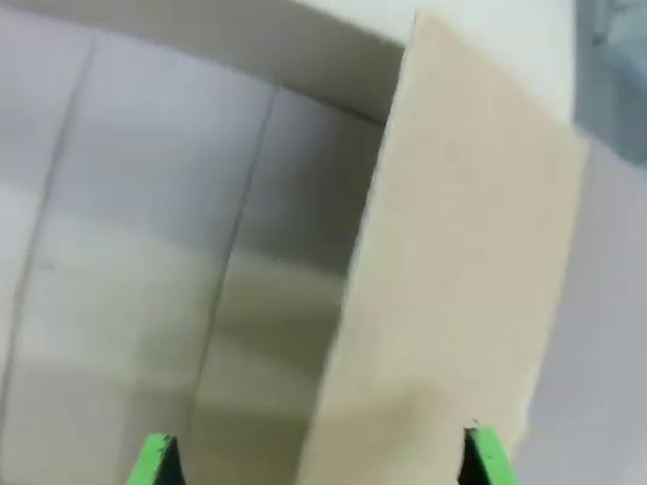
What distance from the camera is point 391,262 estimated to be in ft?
0.520

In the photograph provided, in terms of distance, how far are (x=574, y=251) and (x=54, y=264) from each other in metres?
0.345

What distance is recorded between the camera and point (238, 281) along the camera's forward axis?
0.273 m

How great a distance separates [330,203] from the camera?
0.955ft

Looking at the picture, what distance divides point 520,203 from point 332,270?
0.124m

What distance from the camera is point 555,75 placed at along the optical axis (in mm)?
229

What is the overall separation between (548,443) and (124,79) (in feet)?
1.268

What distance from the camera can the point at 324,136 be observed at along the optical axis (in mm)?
288

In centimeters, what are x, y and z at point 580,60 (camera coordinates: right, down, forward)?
(74.5, -54.1, 135.6)

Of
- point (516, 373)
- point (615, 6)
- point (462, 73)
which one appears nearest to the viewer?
point (462, 73)

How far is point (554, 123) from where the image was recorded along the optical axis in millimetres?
210

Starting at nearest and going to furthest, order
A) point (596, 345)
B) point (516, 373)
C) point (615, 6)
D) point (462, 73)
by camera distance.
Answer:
point (462, 73) < point (516, 373) < point (596, 345) < point (615, 6)

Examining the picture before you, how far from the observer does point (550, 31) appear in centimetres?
22.9

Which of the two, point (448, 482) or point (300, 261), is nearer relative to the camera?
point (448, 482)

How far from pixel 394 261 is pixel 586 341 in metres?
0.295

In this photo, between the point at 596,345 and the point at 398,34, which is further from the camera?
the point at 596,345

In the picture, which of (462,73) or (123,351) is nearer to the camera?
(462,73)

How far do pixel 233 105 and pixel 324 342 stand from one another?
0.139 m

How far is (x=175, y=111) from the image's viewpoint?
0.259m

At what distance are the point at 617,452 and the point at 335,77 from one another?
0.409 m

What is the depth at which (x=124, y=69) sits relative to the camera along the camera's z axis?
24.9 centimetres

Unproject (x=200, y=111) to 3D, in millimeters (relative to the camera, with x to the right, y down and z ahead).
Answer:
(-63, -69, 264)

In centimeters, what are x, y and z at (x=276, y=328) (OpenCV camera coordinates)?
(-2.6, 4.6, 28.2)
